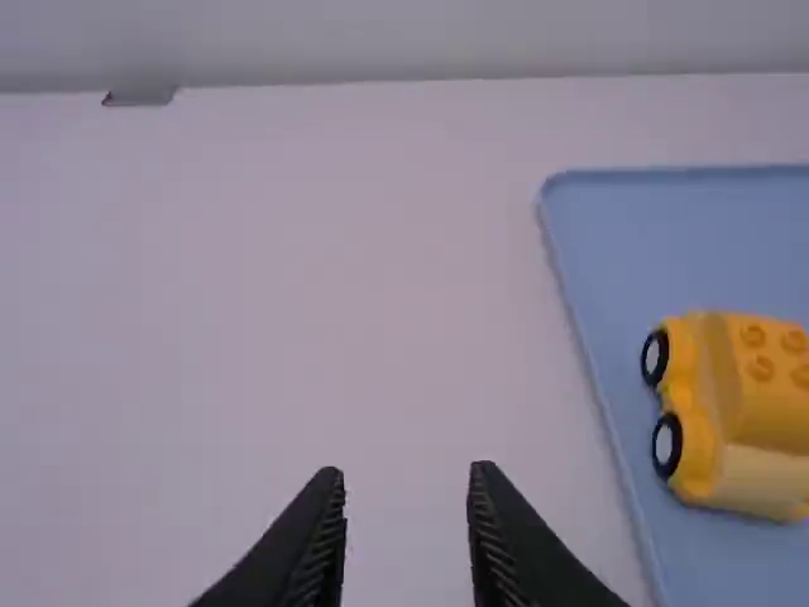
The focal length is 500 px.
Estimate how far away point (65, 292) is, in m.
0.32
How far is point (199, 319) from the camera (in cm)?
30.0
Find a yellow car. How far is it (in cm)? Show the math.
Location: (746, 411)
Endpoints: (724, 311), (724, 508)
Size in the image = 508 - 311 = 197 px
True size ≈ 8.5 cm
Depth = focal length * true size / size in the image = 500 * 8.5 / 197 = 21.6 cm
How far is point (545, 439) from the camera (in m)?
0.25
